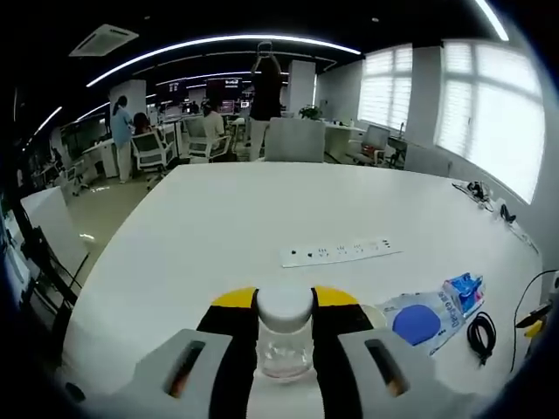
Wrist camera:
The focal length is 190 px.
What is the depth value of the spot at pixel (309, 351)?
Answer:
~19.1 cm
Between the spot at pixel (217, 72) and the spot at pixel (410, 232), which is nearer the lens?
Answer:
The spot at pixel (410, 232)
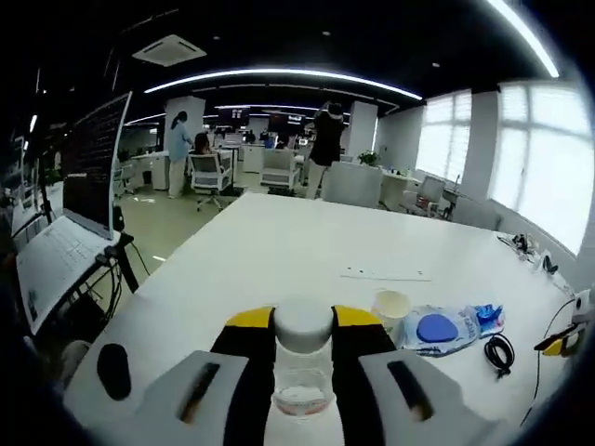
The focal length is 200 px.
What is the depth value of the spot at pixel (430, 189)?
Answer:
~258.9 cm
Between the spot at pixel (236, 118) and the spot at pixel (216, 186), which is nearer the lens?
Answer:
The spot at pixel (216, 186)
